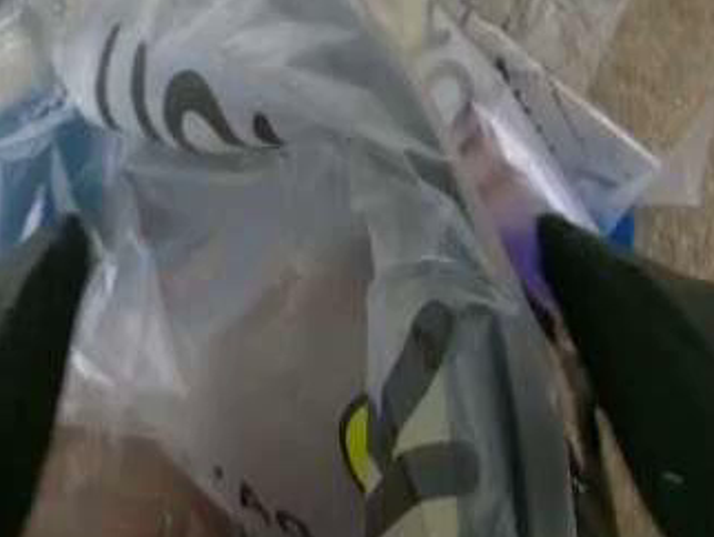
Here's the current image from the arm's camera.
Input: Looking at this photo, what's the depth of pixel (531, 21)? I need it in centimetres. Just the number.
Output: 41.4
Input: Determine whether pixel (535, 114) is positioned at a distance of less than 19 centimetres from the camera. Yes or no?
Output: No.
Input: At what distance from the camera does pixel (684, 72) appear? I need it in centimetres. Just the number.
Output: 38.9
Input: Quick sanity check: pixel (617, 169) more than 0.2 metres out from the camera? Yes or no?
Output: Yes.
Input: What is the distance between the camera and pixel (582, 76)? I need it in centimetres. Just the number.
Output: 40.0
